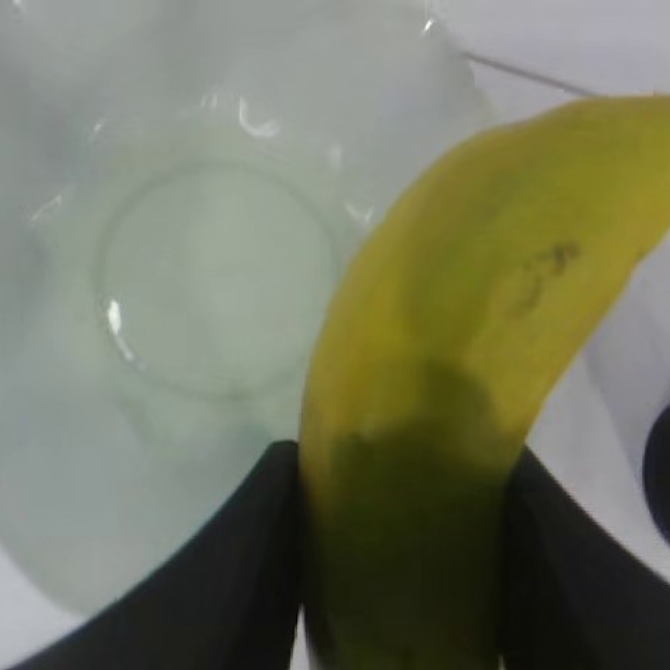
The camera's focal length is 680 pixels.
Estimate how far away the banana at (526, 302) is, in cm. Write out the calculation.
True span ≈ 8.7 cm
Endpoints: (323, 624), (659, 95)
Span in the image = √((659 - 323)² + (624 - 95)²) = 627 px
Distance from the camera = focal length × true span / span in the image = 680 × 8.7 / 627 = 9.4 cm
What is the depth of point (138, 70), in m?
0.263
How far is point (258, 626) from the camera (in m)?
0.083
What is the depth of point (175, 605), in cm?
7.2
